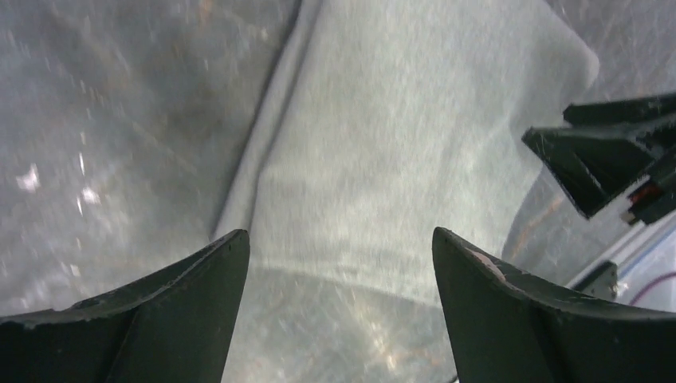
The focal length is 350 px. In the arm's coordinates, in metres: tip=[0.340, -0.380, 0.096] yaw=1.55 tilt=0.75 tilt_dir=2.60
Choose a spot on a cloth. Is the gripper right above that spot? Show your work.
Cloth: at (398, 159)
Spot straight below the gripper: (285, 191)
Error right in the image ≈ 0.086 m
Error up in the image ≈ 0.016 m
Image right, in the arm's axes = (cos(yaw), sin(yaw)) = (cos(1.55), sin(1.55)) = (0.021, 1.000)
Image up, in the arm's axes = (-sin(yaw), cos(yaw)) = (-1.000, 0.021)
Move = error right × image right + error up × image up = 0.086 × (0.021, 1.000) + 0.016 × (-1.000, 0.021) = (-0.014, 0.086) m
Target = tip + move = (0.340, -0.380) + (-0.014, 0.086) = (0.326, -0.294) m
Length of the move = √((-0.014)² + 0.086²) = 0.087 m
Lined up (within 0.02 m)? 0.087 ≥ 0.02, so no
